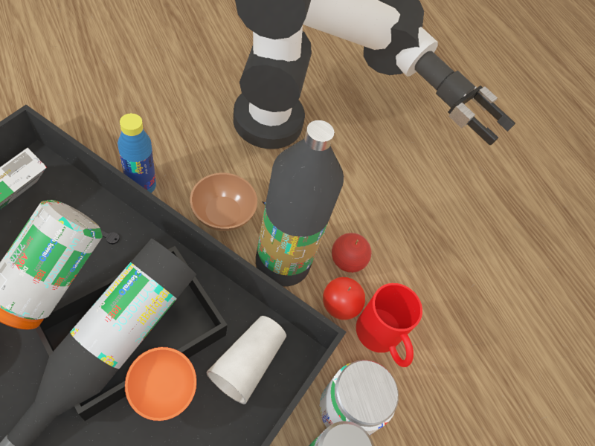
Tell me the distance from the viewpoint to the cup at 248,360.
686 mm
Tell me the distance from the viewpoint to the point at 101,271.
782 mm
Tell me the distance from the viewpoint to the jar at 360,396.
649 mm
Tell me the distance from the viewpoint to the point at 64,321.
734 mm
